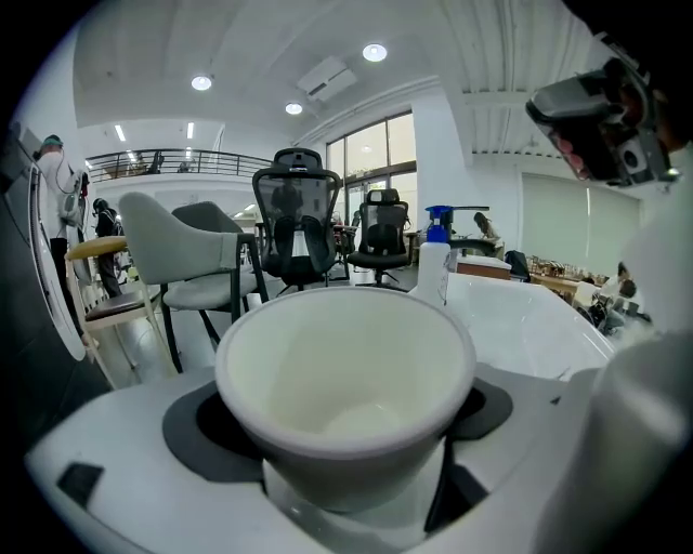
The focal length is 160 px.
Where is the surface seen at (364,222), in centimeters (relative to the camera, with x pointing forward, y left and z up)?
(165.0, -17.2, 59.4)

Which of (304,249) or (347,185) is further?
(347,185)

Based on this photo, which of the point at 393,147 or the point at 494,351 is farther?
the point at 393,147

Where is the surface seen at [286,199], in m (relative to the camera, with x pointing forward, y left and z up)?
(0.879, 0.363, 0.471)

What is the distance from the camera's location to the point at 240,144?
3.804m

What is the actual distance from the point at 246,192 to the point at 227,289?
18.024 ft

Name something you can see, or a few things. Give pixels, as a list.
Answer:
- white cup [347, 391]

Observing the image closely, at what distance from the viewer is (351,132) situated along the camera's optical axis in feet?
14.067

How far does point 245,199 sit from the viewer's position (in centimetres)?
440.8

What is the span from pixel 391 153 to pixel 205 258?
5.057 meters

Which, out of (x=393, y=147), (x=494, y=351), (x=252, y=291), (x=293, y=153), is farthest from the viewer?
(x=393, y=147)

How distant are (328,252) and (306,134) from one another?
5756mm

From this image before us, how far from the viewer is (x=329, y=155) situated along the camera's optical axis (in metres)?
5.090

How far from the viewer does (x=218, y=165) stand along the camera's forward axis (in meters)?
3.605

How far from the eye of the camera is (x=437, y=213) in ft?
0.712

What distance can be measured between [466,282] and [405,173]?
445.1 cm

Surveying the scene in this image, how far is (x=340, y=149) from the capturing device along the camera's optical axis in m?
4.750

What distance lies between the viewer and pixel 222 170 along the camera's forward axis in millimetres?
3709
